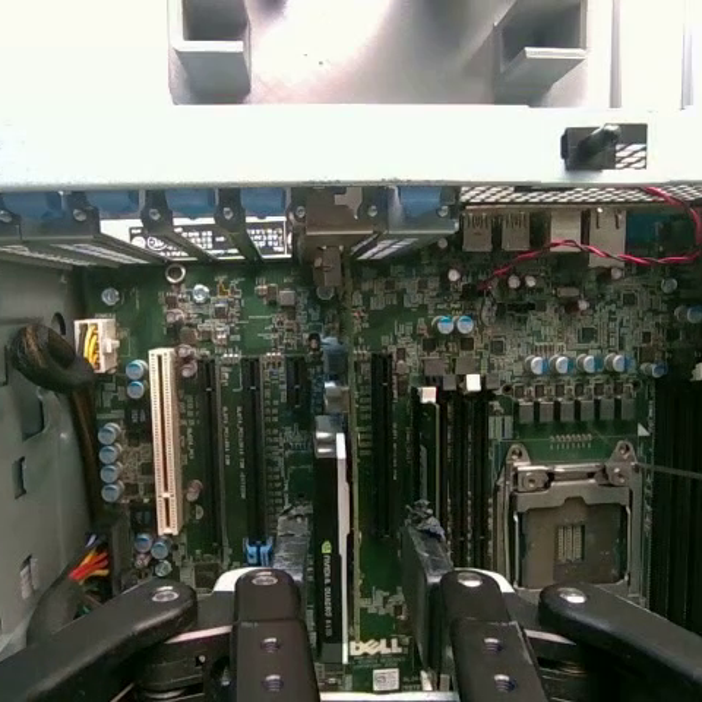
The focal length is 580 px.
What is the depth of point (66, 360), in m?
0.228
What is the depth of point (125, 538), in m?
0.266
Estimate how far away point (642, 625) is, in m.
0.090
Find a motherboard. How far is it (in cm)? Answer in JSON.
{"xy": [462, 391], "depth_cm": 27.0}
